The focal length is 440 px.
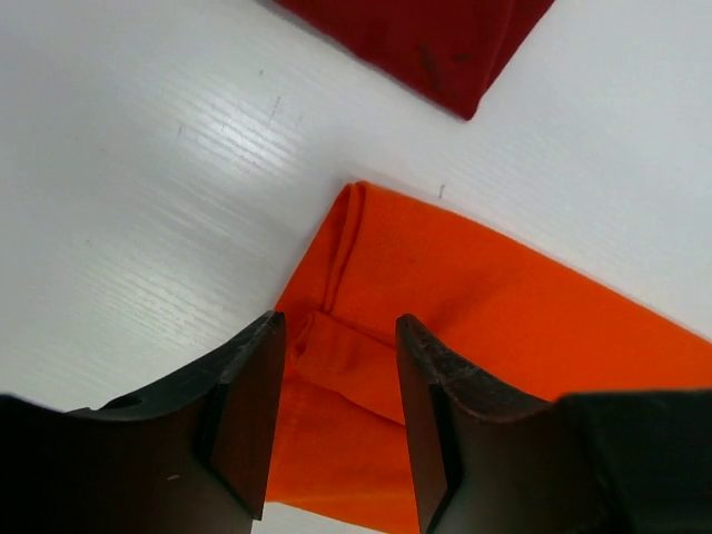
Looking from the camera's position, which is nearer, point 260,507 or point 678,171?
point 260,507

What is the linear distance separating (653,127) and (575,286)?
3.24 inches

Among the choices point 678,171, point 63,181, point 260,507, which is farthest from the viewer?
point 678,171

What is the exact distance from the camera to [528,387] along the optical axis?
0.219 metres

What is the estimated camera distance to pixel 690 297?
0.223m

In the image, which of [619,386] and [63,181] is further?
[619,386]

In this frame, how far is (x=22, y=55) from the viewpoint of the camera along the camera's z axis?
16.8cm

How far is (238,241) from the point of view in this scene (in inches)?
7.52

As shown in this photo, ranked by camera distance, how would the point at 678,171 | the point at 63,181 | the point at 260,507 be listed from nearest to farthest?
the point at 260,507 < the point at 63,181 < the point at 678,171

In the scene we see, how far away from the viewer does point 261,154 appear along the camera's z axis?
185 millimetres

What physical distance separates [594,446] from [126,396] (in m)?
0.077

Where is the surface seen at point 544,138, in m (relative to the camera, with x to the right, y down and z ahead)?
(0.085, -0.062, 0.197)

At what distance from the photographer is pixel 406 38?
0.171m

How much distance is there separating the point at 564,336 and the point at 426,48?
0.149 m

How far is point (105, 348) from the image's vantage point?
194mm

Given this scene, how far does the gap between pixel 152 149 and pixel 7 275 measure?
3.25 inches

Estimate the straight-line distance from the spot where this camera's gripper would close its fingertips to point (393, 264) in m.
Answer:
0.057

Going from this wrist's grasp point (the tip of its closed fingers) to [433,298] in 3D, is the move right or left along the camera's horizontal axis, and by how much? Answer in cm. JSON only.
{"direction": "right", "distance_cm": 4.1}

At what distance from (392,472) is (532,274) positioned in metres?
0.113

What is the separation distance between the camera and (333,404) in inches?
7.69

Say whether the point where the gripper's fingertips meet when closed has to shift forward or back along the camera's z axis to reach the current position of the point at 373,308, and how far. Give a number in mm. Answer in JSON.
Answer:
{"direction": "forward", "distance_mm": 53}

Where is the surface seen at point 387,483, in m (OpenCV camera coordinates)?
(0.013, 0.096, 0.197)

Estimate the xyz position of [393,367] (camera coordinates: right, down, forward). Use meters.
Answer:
(0.016, 0.043, 0.201)

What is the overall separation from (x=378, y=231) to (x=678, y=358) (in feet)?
0.574

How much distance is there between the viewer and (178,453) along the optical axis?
0.205ft

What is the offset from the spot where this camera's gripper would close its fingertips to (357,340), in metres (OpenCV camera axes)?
(0.005, 0.015, 0.050)
